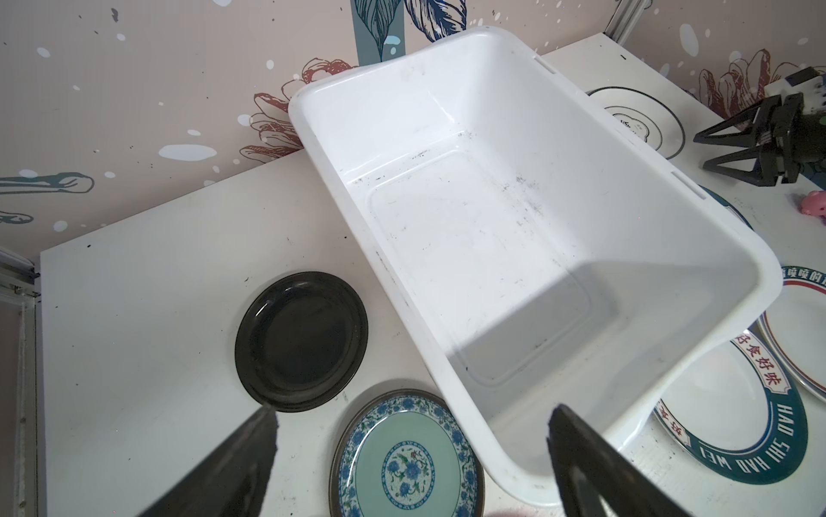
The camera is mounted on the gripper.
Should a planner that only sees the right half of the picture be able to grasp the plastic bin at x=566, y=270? Yes
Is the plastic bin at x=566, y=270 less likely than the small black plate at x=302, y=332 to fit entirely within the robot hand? Yes
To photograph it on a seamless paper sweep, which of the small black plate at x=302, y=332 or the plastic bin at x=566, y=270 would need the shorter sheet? The small black plate
